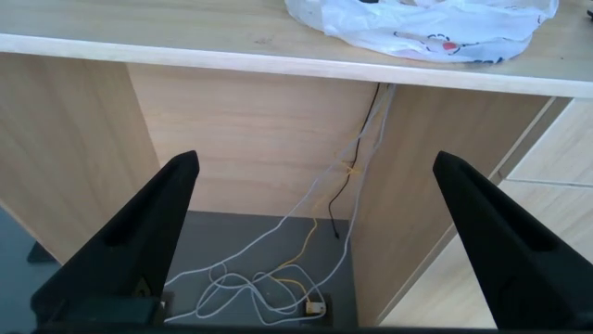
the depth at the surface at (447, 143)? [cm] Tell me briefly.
About 51.6 cm from the camera.
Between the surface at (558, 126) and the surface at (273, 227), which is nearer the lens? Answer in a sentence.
That would be the surface at (558, 126).
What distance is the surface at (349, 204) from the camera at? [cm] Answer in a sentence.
It's 112.7 cm away.
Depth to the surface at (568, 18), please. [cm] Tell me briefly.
Close to 40.5 cm.
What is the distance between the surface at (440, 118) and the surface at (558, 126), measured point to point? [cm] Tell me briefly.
Roughly 19.3 cm.
